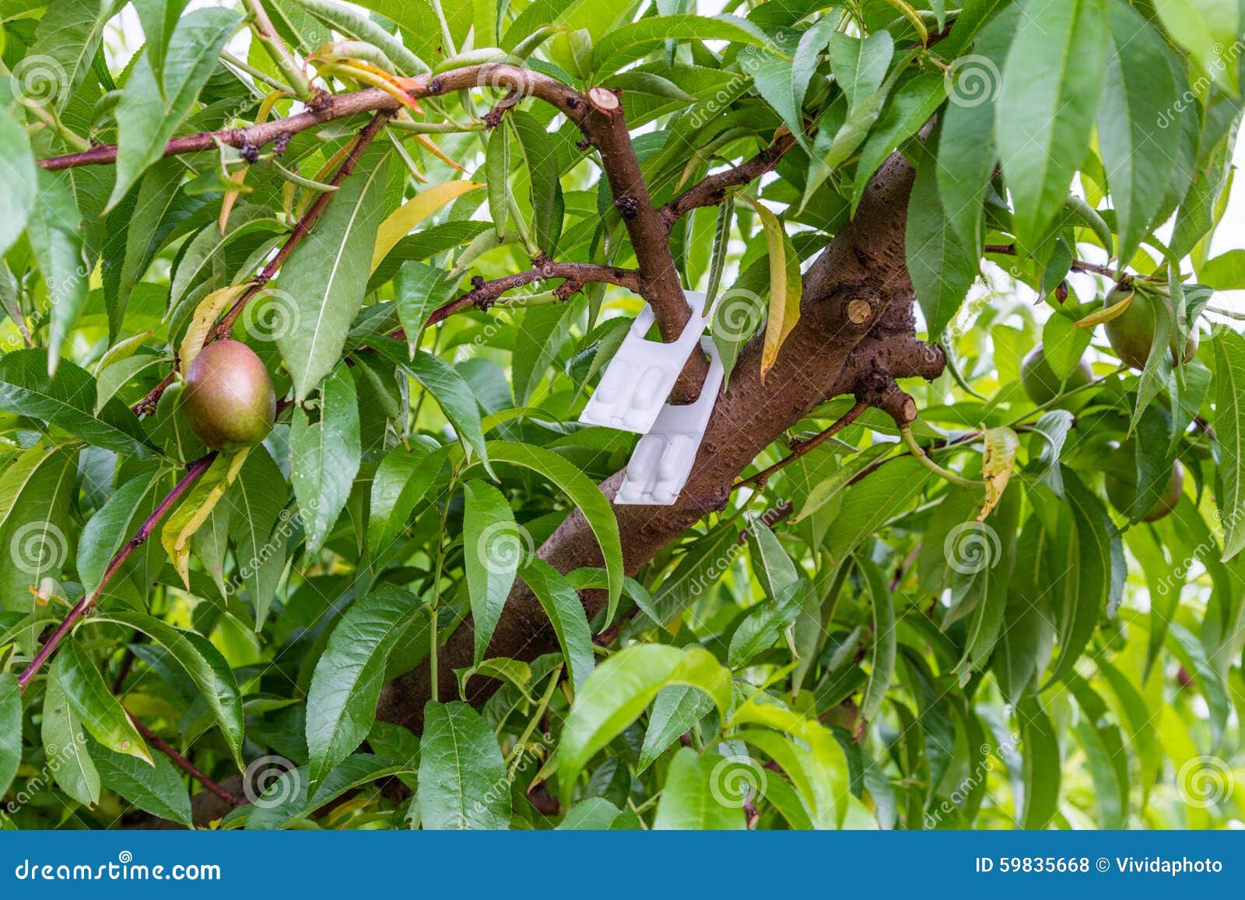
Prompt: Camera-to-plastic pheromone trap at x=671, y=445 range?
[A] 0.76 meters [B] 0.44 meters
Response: A

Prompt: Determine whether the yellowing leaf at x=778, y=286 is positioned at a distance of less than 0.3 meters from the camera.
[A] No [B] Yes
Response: A

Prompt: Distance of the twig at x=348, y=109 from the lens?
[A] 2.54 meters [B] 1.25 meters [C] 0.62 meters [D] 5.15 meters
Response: C

